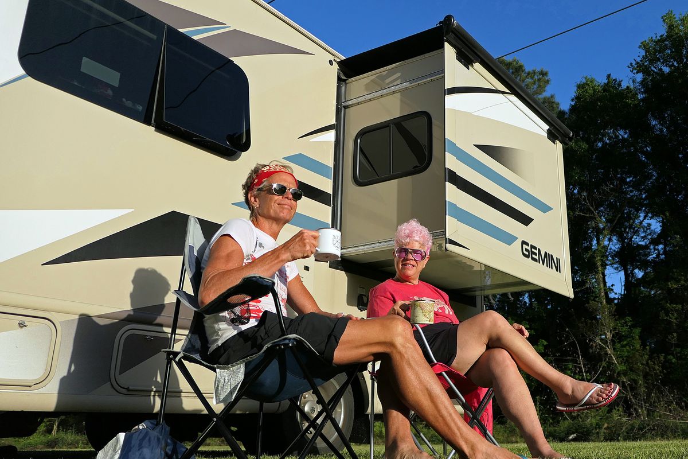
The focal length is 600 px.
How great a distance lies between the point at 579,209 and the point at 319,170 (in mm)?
11434

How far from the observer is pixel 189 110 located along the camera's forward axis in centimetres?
298

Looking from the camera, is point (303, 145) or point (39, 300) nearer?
point (39, 300)

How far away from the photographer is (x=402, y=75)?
4320 mm

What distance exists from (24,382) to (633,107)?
48.4 feet

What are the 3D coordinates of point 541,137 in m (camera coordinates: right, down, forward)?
(1.71, -0.80, 5.23)

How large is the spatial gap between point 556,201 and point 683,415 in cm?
494

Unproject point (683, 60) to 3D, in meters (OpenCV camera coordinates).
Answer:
(7.55, -3.76, 13.44)

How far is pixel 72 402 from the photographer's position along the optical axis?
234 cm

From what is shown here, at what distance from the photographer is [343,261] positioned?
4055mm

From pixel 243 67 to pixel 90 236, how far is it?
1.39 meters

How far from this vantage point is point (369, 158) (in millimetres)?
4352

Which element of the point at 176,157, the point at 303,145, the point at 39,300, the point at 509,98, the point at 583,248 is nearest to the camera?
the point at 39,300

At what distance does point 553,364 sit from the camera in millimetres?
12344

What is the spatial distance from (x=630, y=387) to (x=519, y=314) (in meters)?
3.21

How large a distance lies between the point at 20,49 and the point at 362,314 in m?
2.49

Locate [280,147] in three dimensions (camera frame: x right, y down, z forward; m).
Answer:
(-0.37, -0.49, 3.57)

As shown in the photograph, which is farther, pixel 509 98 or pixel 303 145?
pixel 509 98

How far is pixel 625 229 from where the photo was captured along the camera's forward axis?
46.6ft

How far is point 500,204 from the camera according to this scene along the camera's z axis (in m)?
4.44

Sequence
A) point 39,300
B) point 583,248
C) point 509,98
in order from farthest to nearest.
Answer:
point 583,248 > point 509,98 > point 39,300

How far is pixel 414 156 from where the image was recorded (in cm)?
421

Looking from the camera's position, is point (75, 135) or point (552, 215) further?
point (552, 215)
